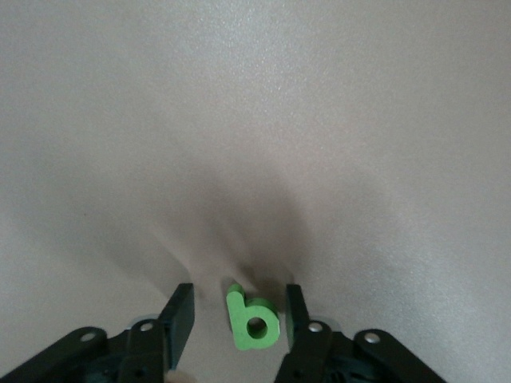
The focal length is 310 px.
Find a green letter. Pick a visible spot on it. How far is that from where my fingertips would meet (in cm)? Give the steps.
Where the fingertips would meet: at (238, 311), depth ≈ 16.4 cm
Green letter: at (249, 337), depth ≈ 15.6 cm
Ahead = object depth - fingertip depth = 15.6 - 16.4 = -0.8 cm
Right of the fingertips ≈ 0.6 cm
Down from the fingertips ≈ 1.0 cm
Distance = √(ahead² + right² + down²) = √((-0.8)² + 0.6² + 1.0²) = 1.4 cm
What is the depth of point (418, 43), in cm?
13.7
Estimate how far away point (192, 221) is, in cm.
15.5
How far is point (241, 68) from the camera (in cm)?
14.2
